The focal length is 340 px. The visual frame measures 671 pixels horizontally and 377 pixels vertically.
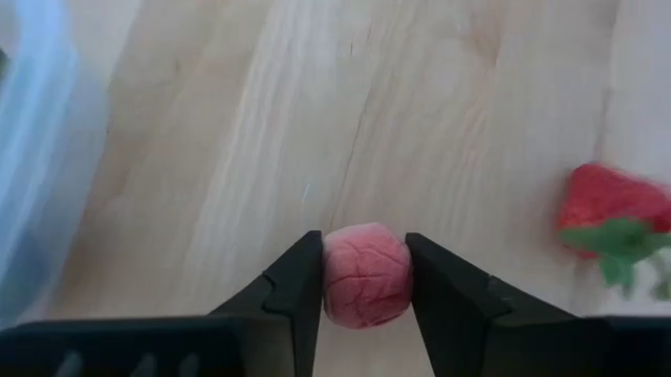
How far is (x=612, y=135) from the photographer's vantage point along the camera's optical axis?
0.136 m

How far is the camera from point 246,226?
0.122 m

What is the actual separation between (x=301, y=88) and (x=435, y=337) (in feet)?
0.318

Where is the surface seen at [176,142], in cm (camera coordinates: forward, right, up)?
(12.4, -5.9, 1.8)

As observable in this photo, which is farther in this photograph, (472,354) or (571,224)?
(571,224)

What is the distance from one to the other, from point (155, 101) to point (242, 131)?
1.35 inches

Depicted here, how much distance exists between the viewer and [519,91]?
13.6 centimetres

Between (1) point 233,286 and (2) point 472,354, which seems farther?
(1) point 233,286

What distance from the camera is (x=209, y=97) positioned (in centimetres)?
12.7

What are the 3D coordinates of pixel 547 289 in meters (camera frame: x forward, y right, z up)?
(0.125, 0.078, -0.037)

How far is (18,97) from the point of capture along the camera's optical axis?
0.076 metres

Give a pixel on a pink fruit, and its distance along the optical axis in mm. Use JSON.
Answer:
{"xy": [365, 276], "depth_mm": 88}

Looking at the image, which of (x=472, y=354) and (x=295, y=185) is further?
(x=295, y=185)

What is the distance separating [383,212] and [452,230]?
0.088 ft

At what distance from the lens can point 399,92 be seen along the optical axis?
0.133 metres

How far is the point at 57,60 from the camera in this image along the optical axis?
83 mm

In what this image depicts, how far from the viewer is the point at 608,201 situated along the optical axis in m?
0.107

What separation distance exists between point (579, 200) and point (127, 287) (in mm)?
157
